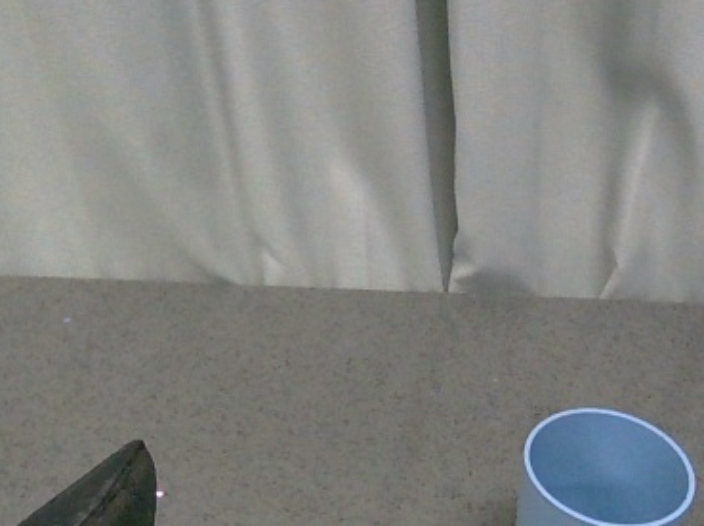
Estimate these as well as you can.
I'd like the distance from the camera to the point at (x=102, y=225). 0.656 m
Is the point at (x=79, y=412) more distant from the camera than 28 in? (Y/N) N
